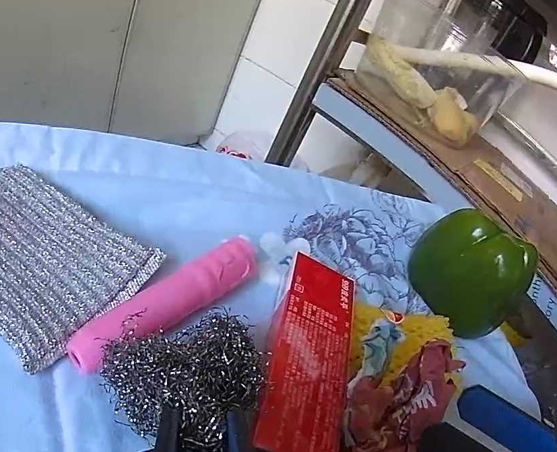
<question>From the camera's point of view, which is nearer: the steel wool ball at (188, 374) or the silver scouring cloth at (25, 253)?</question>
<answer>The steel wool ball</answer>
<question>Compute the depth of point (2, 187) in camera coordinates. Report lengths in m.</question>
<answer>0.197 metres</answer>
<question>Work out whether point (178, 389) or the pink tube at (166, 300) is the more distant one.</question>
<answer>The pink tube at (166, 300)</answer>
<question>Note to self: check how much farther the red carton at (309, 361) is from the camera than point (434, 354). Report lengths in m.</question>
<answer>0.030 metres</answer>
